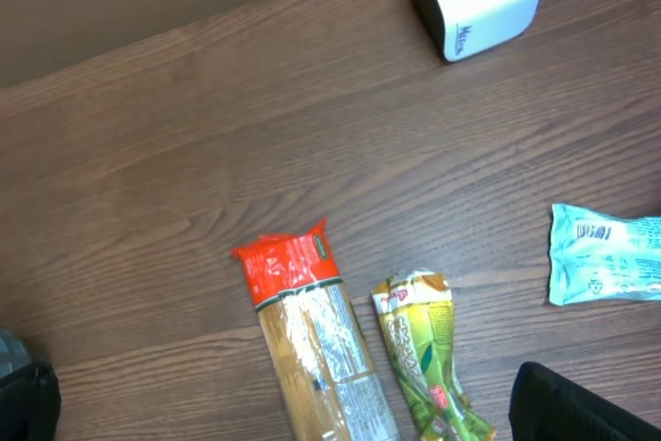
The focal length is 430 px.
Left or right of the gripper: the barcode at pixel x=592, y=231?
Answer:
right
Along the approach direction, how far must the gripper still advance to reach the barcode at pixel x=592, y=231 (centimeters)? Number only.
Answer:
25.7
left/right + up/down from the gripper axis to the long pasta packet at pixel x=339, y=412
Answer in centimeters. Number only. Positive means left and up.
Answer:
[-4.8, -20.0]
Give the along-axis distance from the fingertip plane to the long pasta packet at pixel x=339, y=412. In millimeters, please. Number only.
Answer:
169
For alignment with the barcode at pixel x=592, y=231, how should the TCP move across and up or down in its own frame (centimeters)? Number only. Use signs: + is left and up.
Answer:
[-26.8, -8.6]
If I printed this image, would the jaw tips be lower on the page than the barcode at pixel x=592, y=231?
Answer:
yes
